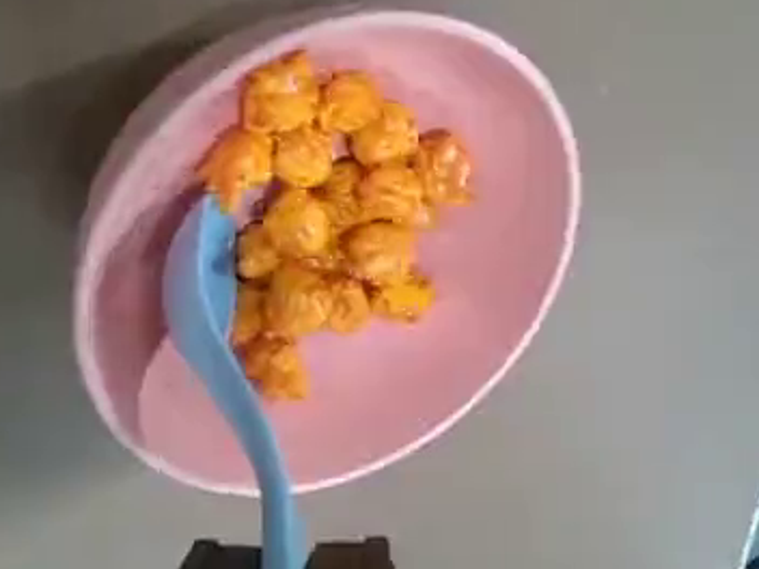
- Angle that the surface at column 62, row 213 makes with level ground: 0 degrees
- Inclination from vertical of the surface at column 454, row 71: 19 degrees
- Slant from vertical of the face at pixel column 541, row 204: 12 degrees
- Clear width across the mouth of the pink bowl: 12.7 cm
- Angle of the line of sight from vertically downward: 45 degrees
